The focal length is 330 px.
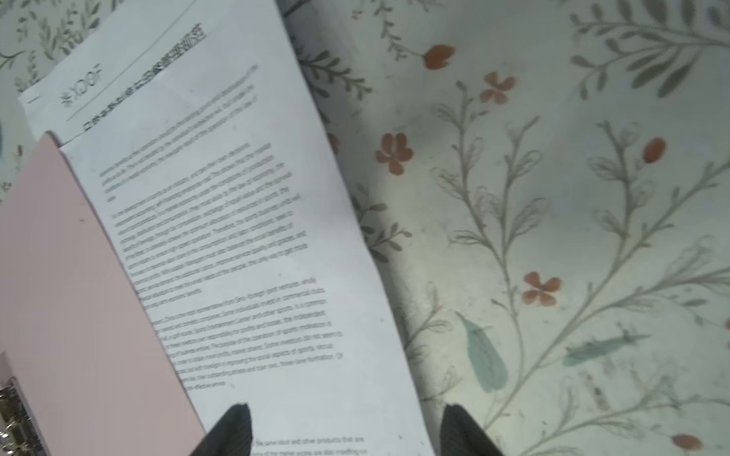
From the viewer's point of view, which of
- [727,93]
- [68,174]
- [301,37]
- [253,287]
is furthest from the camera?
[68,174]

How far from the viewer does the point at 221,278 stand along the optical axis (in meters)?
0.190

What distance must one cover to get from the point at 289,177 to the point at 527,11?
11.8 centimetres

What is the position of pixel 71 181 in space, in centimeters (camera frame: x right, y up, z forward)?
(-20.9, 3.1, 22.6)

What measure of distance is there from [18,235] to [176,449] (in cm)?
21.1

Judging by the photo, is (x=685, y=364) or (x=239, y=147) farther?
(x=239, y=147)

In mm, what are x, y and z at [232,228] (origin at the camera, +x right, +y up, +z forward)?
(-75, -1, 184)

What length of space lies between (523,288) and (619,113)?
0.221 ft

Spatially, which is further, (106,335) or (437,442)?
(106,335)

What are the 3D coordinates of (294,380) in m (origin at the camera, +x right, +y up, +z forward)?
(-0.040, -0.080, 0.182)

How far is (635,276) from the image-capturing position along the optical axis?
0.125 meters

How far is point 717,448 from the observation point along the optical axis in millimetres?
123

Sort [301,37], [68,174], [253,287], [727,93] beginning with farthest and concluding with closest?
1. [68,174]
2. [253,287]
3. [301,37]
4. [727,93]

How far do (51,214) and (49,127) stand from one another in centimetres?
6.0

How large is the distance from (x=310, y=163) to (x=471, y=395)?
4.92 inches

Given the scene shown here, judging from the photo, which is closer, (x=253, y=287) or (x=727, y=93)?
(x=727, y=93)

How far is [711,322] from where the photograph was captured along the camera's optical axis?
0.391 ft

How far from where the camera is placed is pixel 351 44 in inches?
5.89

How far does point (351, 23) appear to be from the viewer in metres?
0.149

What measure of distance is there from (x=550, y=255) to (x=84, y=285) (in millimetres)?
298

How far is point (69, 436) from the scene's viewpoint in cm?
26.2

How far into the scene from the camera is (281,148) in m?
0.167

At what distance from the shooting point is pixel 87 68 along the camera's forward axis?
0.208m
